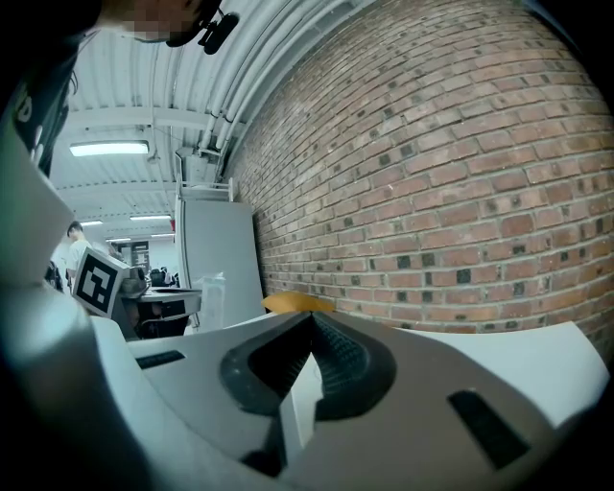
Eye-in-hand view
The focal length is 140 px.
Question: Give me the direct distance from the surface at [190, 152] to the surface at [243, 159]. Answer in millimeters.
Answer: 1058 mm

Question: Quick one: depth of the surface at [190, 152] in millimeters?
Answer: 1524 mm

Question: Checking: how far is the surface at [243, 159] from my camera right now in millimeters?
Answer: 1388 mm

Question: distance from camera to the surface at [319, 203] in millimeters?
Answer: 654 mm

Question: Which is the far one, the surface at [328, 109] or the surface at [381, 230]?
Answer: the surface at [328, 109]

